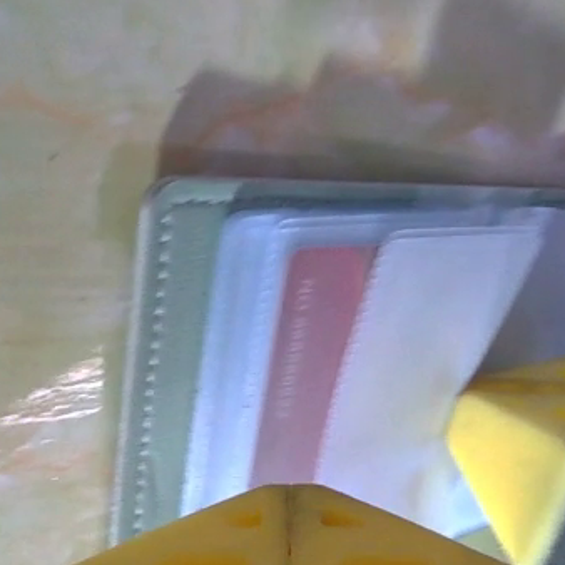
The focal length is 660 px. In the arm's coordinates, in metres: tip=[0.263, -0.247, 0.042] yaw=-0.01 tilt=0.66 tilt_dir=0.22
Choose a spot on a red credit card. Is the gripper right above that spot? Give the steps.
Red credit card: at (308, 360)
Where the gripper would land: (200, 399)
Gap right in the image ≈ 0.022 m
Gap up in the image ≈ 0.002 m
Image right, in the arm's axes = (cos(yaw), sin(yaw)) = (cos(-0.01), sin(-0.01)) = (1.000, -0.010)
Image up, in the arm's axes = (-sin(yaw), cos(yaw)) = (0.010, 1.000)
Move = gap right · image right + gap up · image up = 0.022 · (1.000, -0.010) + 0.002 · (0.010, 1.000) = (0.022, 0.002) m
Target = tip + move = (0.263, -0.247) + (0.022, 0.002) = (0.285, -0.245) m
Distance to move = √(0.022² + 0.002²) = 0.022 m
Lined up (within 0.02 m)? 0.022 ≥ 0.02, so no
